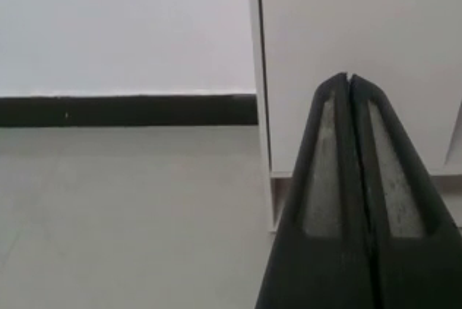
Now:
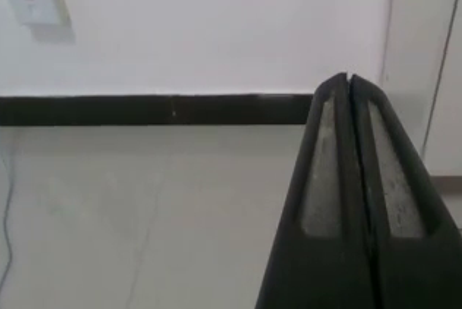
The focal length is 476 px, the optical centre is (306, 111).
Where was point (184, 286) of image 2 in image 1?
[39, 287]
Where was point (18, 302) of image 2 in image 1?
out of view
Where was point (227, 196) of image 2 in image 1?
[101, 198]
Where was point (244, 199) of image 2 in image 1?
[117, 201]
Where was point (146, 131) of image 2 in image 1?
[34, 132]
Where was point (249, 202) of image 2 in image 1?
[121, 204]
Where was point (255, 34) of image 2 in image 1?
[129, 35]
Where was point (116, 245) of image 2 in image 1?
out of view
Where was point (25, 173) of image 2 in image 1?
out of view
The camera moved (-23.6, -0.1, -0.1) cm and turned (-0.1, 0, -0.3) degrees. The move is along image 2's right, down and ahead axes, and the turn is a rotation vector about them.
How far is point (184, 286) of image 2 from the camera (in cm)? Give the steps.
Same point in image 1: (39, 287)
Lens distortion: small
With the camera's turn undone = (39, 287) rotated by (0.1, 0, 0.3) degrees = (38, 285)
Disparity in x = 38 - 184 = -146 px
Pixels from centre = 38 - 306 = -268 px
Depth = (focal length * move right - pixels from centre * move ahead) / disparity = (476 * (-23.6) - (-268) * (-0.1)) / (-146) = (-11233.6 - 26.8) / (-146) = -11260.4 / (-146) = 77.1 cm
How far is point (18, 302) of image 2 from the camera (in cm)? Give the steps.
Same point in image 1: out of view, so can't triangulate
Depth by eye: about 73.7 cm
